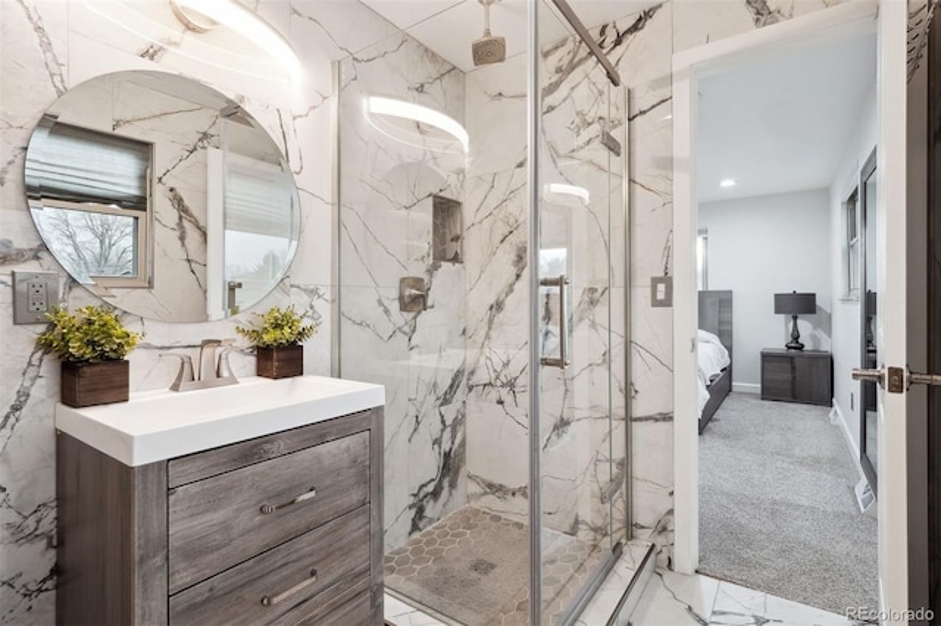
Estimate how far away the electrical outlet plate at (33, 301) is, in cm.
115.2
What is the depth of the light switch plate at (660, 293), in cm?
203.1
